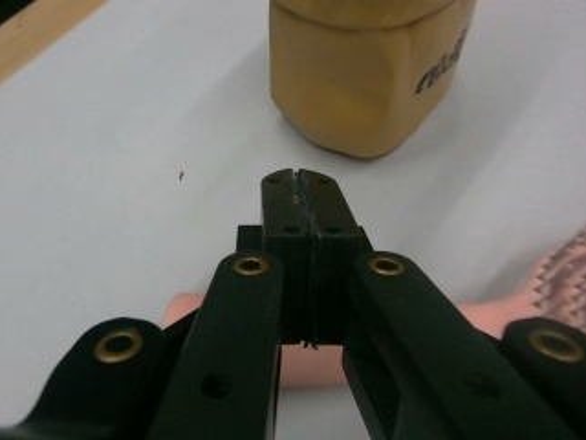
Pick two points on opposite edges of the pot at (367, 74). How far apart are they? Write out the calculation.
Physical size ≈ 7.1 cm
Edges: (270, 79), (451, 79)
Size in pixels = 451 − 270 = 181 px
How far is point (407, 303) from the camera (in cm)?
6.6
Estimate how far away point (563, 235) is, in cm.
14.1
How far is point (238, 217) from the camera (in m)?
0.167
